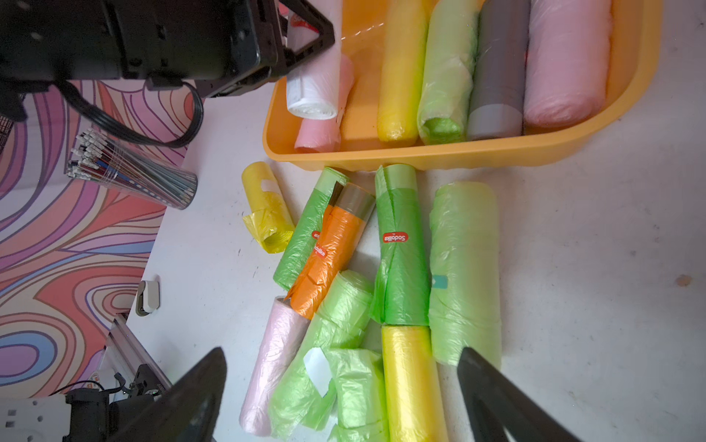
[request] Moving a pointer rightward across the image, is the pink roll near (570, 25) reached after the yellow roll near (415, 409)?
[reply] Yes
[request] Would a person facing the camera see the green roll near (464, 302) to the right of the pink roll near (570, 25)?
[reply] Yes
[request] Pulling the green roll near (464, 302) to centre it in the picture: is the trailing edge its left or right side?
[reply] Right
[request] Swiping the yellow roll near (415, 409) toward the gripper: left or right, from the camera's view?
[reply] Left
